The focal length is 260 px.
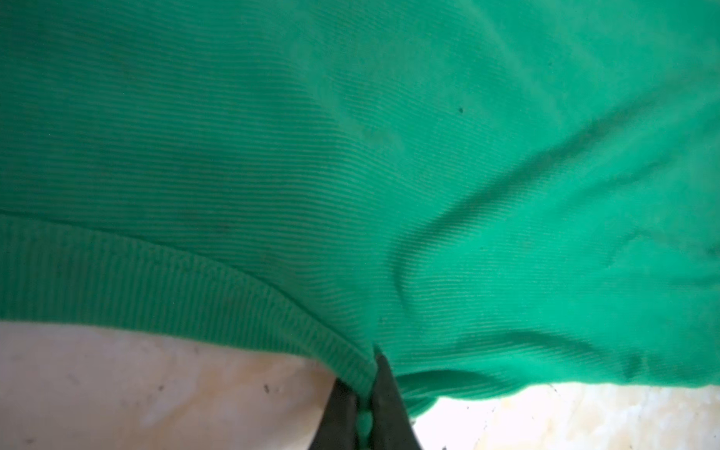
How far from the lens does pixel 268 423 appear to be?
0.091 meters

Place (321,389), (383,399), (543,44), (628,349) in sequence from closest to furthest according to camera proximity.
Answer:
(383,399) < (321,389) < (543,44) < (628,349)

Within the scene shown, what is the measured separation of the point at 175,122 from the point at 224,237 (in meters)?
0.034

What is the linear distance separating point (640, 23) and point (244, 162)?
21.6cm

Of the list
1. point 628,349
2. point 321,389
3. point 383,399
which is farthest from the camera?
point 628,349

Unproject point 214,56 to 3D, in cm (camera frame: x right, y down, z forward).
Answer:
(-4.4, -4.7, 7.8)

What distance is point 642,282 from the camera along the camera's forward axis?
146mm

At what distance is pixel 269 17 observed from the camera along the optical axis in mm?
82

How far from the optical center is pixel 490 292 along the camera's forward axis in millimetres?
114

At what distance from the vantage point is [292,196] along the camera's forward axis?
0.085 m

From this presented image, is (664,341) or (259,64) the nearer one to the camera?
(259,64)

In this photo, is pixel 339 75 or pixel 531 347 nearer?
pixel 339 75

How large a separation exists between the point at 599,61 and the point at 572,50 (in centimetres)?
2.1

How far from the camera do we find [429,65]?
9.9 cm

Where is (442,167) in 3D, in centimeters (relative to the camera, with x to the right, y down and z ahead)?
(3.3, -2.2, 10.4)

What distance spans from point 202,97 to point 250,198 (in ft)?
0.101

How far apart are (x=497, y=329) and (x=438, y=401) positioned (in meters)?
0.039

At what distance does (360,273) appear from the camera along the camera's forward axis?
3.72 inches

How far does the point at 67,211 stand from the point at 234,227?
0.132 ft

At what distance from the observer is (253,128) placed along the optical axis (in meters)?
0.082

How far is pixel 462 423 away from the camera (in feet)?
0.388

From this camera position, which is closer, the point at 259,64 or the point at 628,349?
the point at 259,64

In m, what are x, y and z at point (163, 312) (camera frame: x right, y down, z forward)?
(-0.057, 0.023, 0.076)
